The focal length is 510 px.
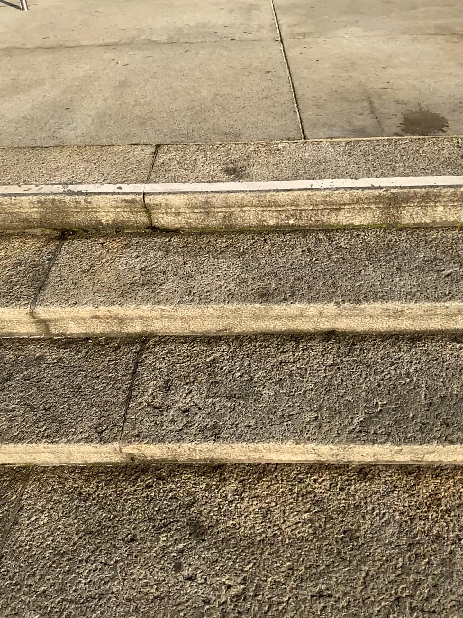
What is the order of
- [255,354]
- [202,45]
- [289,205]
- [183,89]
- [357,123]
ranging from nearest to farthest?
1. [255,354]
2. [289,205]
3. [357,123]
4. [183,89]
5. [202,45]

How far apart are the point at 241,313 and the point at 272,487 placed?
16.3 inches

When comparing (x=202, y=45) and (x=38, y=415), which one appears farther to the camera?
(x=202, y=45)

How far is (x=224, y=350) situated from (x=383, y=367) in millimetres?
402

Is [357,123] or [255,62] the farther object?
[255,62]

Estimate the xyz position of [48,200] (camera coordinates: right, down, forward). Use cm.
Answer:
(-52, -29, 145)

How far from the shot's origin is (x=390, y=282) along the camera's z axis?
4.32 feet

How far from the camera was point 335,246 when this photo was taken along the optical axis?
145 cm

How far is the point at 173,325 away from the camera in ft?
4.28

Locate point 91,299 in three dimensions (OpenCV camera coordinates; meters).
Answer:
(-0.35, -0.01, 1.30)

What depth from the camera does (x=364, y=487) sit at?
1163 millimetres

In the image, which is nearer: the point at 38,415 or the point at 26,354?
the point at 38,415

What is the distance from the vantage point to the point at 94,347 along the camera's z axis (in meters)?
1.36

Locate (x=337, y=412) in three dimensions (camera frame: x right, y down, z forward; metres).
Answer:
(0.24, 0.25, 1.16)

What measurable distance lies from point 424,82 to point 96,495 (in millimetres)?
1984

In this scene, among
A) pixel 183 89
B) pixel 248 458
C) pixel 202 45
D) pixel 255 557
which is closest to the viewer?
pixel 255 557

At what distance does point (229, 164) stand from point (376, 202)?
0.45 m

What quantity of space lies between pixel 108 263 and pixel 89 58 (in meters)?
1.77

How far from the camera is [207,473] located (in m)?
1.21

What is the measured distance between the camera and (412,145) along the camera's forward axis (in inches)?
63.5

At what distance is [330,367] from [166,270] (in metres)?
0.50

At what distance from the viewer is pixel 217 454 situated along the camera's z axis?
3.70 feet

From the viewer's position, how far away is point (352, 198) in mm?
1435
